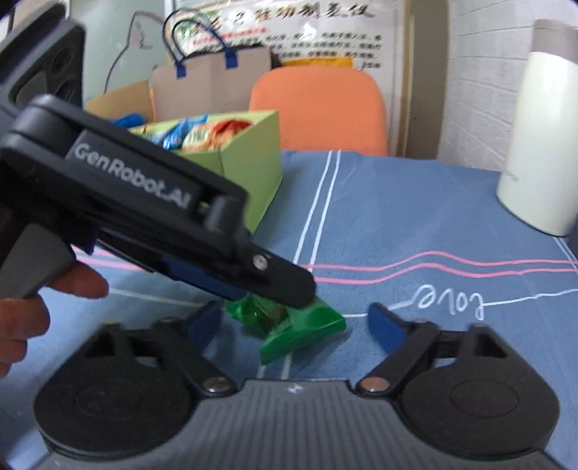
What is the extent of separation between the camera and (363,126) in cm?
60.7

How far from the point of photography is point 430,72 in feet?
2.446

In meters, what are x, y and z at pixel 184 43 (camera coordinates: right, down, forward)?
(-0.476, -0.824, 0.821)

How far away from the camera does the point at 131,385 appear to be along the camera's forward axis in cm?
4.7

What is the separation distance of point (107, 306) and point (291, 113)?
60.3cm

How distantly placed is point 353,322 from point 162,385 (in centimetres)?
13.0

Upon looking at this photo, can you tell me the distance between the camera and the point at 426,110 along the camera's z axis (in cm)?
83.9

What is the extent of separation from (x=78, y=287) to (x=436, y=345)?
145 millimetres

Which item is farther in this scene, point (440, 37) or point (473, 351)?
point (440, 37)

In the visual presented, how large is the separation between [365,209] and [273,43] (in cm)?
90.0

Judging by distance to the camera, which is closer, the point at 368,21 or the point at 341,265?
the point at 341,265

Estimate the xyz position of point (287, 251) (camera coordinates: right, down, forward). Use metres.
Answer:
(-0.009, 0.008, 0.221)

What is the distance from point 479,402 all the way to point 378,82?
1.033 meters

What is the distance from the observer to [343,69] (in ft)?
1.915

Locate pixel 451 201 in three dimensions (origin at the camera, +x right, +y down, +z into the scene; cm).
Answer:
(18.0, -4.7, 27.8)

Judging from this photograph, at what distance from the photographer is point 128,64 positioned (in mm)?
922

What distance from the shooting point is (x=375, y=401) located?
1.97 inches

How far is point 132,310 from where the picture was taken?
0.171m

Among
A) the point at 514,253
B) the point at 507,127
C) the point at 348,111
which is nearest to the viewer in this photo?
the point at 514,253

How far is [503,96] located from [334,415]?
679 mm

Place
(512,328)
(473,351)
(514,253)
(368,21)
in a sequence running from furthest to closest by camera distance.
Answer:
(368,21), (514,253), (512,328), (473,351)

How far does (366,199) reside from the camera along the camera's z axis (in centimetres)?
28.7
